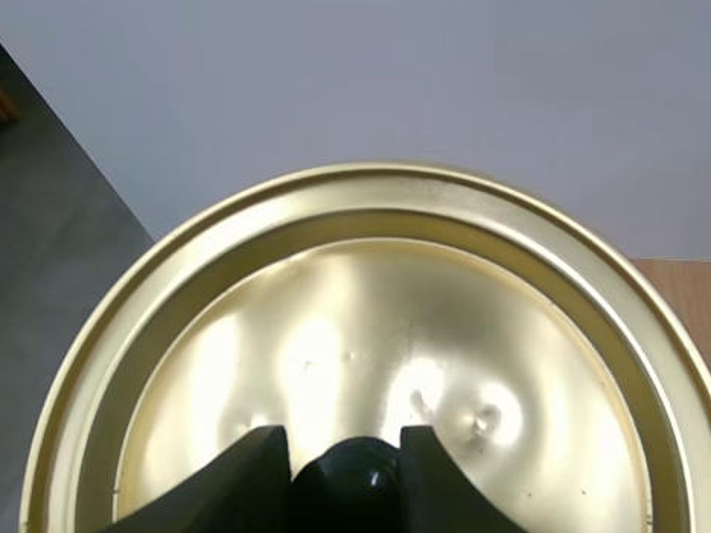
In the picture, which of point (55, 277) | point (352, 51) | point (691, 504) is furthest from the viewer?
point (55, 277)

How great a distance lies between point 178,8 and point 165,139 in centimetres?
14.1

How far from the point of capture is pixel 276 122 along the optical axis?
0.508 meters

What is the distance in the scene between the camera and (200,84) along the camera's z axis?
1.628 feet

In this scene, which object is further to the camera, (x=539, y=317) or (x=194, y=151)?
(x=194, y=151)

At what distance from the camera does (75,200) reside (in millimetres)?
2058

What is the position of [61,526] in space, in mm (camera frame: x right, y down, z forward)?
(-68, 60, 139)

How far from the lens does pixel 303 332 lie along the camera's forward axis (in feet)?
0.505

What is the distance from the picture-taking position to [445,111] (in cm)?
45.7

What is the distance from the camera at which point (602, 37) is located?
38.0 cm

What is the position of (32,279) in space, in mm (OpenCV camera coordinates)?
(-958, 42, 1846)

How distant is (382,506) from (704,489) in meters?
0.068

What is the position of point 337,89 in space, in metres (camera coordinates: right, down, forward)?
(-0.013, -0.136, 0.466)

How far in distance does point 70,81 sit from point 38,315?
55.62 inches

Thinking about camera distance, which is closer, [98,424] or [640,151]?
[98,424]

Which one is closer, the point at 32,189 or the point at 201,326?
the point at 201,326

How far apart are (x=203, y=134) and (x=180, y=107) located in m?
0.031

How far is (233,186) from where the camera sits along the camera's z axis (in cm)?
58.8

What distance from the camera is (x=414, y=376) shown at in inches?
5.74

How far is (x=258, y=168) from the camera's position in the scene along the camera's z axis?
0.559 metres

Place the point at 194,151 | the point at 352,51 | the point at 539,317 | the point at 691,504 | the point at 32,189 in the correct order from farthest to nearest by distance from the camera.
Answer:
1. the point at 32,189
2. the point at 194,151
3. the point at 352,51
4. the point at 539,317
5. the point at 691,504

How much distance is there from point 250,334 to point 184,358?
0.73 inches
